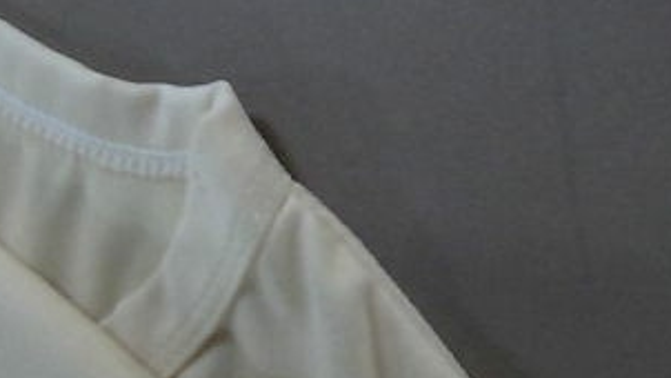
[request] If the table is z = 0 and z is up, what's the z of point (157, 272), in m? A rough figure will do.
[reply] 0.00 m
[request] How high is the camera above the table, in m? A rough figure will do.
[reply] 0.16 m
